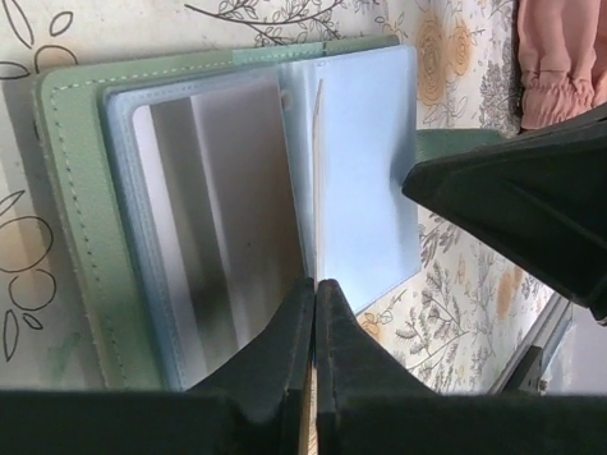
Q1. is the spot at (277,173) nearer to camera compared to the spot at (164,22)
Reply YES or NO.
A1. NO.

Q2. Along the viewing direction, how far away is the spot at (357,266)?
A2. 20.2 cm.

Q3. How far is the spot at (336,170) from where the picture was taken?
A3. 18.6 cm.

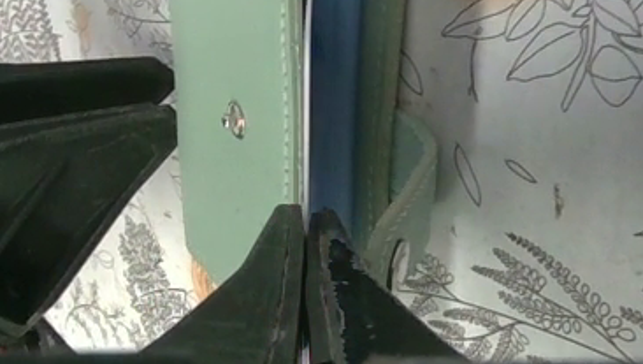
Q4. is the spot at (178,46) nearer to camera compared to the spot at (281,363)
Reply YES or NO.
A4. NO.

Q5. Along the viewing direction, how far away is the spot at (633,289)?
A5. 13.0 cm.

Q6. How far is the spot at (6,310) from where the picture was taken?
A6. 22.4 cm.

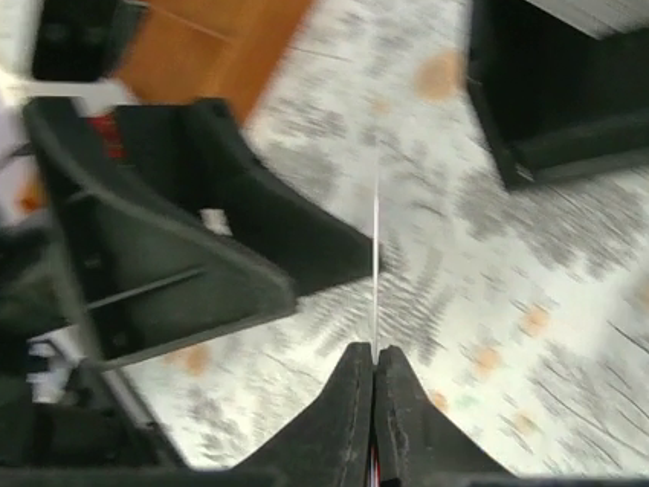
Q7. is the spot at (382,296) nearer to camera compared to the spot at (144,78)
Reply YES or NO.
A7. YES.

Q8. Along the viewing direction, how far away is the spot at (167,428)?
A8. 52.9 cm.

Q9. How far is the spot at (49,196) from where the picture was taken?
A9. 24.1 cm.

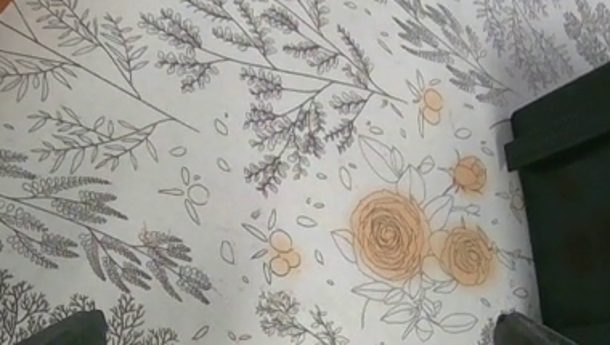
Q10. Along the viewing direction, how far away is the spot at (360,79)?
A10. 31.0 cm.

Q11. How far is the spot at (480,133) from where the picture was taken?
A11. 33.2 cm.

